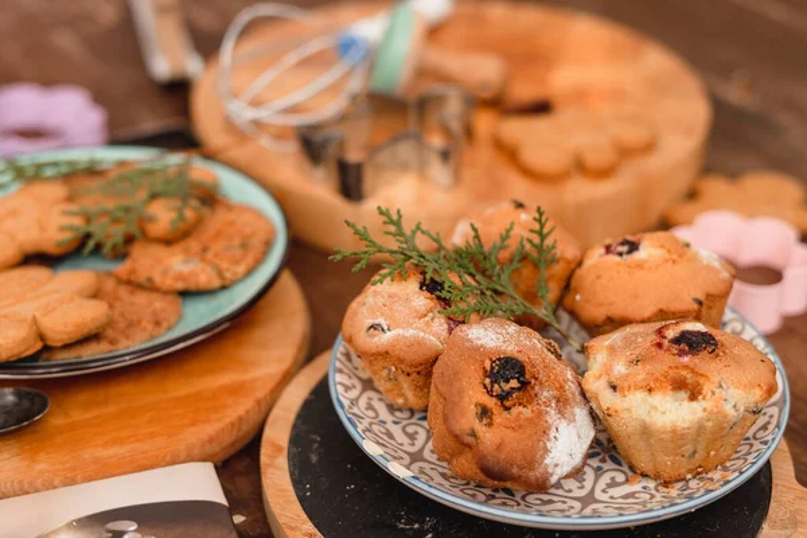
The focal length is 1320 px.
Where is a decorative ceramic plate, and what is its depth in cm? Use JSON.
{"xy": [570, 498], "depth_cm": 51.5}
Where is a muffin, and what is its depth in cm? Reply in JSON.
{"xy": [677, 394], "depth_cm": 50.2}
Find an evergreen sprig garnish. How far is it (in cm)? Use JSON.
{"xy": [466, 266], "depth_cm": 56.3}
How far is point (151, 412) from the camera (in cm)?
59.2
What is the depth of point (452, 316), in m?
0.542
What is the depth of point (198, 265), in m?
0.633
